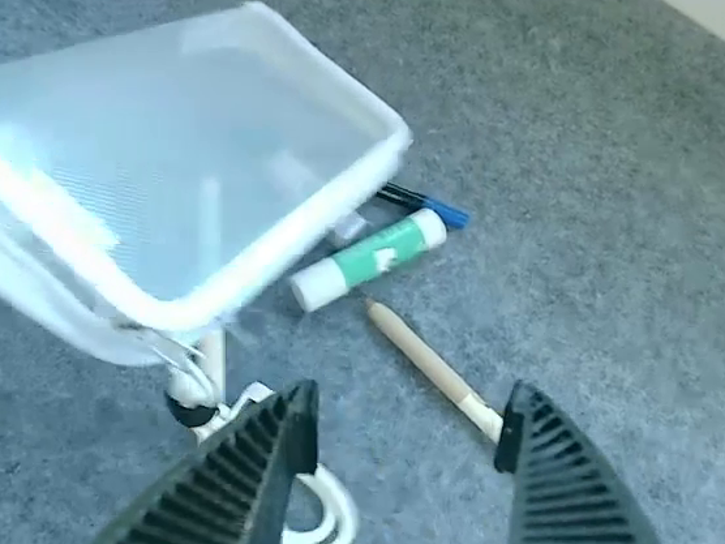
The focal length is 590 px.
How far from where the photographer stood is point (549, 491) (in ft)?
0.30

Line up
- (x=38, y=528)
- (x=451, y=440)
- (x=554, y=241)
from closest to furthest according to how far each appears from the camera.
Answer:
(x=38, y=528)
(x=451, y=440)
(x=554, y=241)

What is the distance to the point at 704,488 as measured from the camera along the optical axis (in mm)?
291

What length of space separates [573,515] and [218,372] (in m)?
0.21

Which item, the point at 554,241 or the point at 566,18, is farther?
the point at 566,18

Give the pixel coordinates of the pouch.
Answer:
(176, 168)

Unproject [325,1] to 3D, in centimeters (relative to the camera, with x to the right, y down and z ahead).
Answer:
(-2.4, -17.2, 38.0)

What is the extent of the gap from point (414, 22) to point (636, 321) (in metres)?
0.23

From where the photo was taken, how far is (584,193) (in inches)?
13.83

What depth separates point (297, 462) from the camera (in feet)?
0.39

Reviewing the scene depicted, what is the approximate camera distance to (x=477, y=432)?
0.28 m

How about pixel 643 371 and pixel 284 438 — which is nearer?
pixel 284 438

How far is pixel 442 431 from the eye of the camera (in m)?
0.28

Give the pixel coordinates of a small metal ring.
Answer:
(307, 521)

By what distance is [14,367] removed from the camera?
26.5cm

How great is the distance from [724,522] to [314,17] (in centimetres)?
36.1

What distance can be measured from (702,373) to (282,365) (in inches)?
8.80

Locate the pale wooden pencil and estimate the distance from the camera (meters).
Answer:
[430, 360], 0.287 meters

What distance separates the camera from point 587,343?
0.31 m

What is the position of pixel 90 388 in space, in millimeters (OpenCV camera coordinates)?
(-123, 53, 266)
